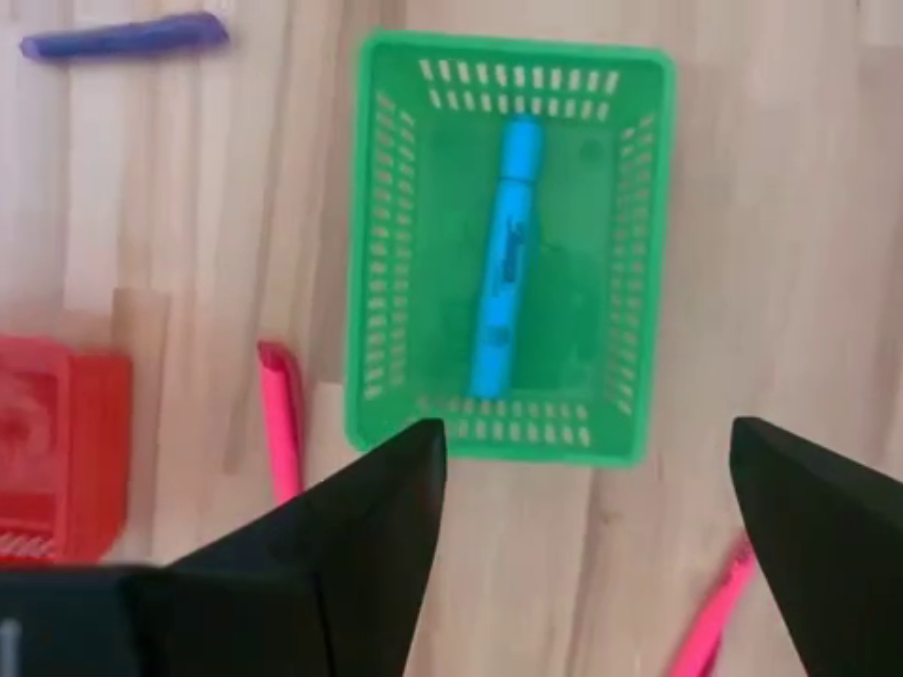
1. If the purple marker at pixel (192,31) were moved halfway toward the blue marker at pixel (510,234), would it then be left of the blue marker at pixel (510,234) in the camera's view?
yes
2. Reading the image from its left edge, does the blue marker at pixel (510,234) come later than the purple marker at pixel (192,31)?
yes
